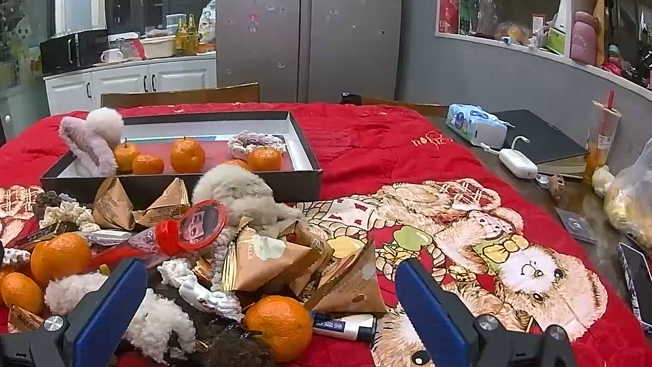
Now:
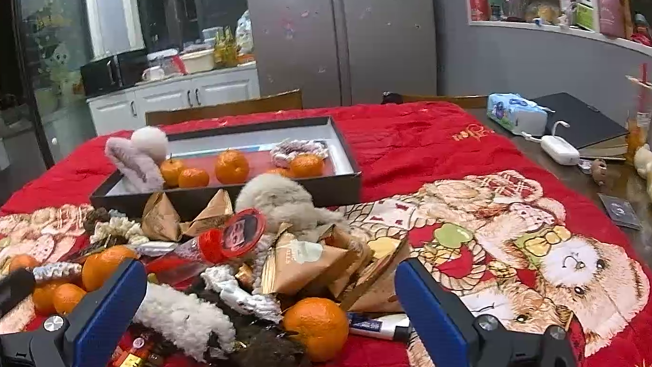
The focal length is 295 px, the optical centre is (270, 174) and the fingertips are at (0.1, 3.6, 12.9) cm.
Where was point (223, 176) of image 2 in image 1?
[179, 164]
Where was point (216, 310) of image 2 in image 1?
[175, 307]
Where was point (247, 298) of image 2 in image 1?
[208, 295]
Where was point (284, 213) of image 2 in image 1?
[245, 206]
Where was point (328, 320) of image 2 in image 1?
[293, 320]
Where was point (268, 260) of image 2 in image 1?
[228, 255]
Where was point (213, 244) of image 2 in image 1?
[170, 236]
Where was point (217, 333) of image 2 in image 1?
[177, 332]
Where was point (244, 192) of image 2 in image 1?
[202, 182]
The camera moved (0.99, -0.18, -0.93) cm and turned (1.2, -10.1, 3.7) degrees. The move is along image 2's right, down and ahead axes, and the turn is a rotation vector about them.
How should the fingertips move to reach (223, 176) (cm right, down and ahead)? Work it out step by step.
In image 1: (179, 164)
Lens distortion: too large to triangulate
Estimated depth: about 34.1 cm
Right of the camera = (x - centre x) * depth / focal length = (223 - 270) * 34.1 / 295 = -5.4 cm
Down from the camera = (y - centre y) * depth / focal length = (176 - 174) * 34.1 / 295 = 0.2 cm
Offset = (right, down, depth) - fingertips = (-5.4, 0.2, 34.1) - (0.1, 3.6, 12.9) = (-5.5, -3.4, 21.2) cm
Between the fingers? no
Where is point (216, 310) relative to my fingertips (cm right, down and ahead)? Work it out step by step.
In image 1: (175, 307)
Lens distortion: too large to triangulate
Estimated depth: about 15.0 cm
Right of the camera: about -3.0 cm
Down from the camera: about 7.6 cm
Offset = (right, down, depth) - fingertips = (-3.0, 7.6, 15.0) - (0.1, 3.6, 12.9) = (-3.1, 4.0, 2.1) cm
Between the fingers? no
